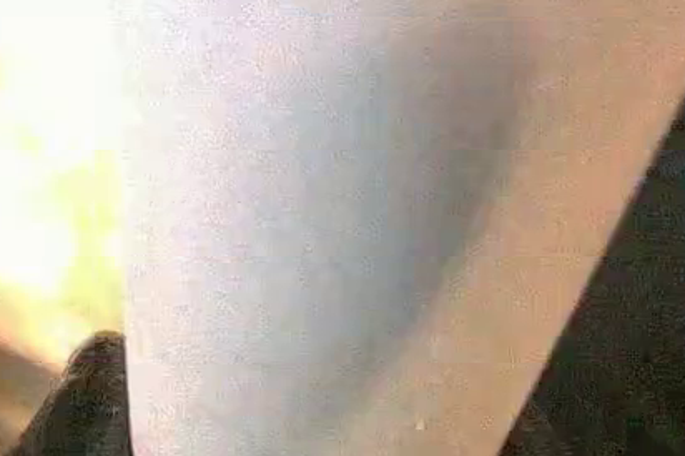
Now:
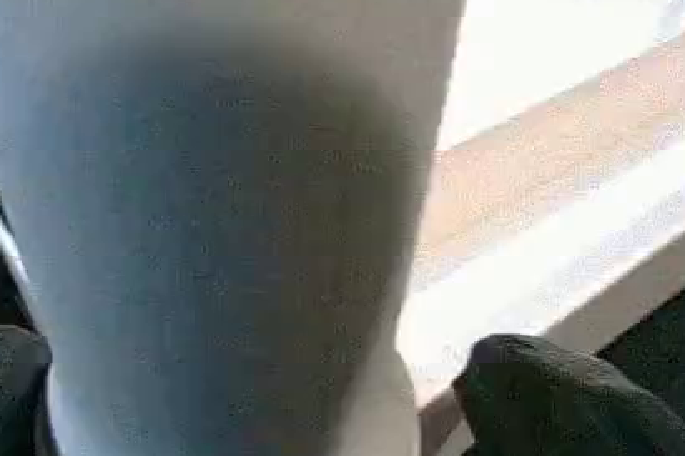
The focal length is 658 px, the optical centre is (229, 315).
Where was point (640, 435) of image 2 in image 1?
on the gripper
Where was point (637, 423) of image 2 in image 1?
on the gripper
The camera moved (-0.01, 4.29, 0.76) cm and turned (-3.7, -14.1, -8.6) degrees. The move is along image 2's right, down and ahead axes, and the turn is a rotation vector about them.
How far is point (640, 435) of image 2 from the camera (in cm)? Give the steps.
Match in image 1: it moves with the camera, so can't triangulate
Depth by eye ≈ 7.0 cm
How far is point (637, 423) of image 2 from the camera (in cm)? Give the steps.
Match in image 1: it moves with the camera, so can't triangulate
Depth by eye ≈ 7.2 cm
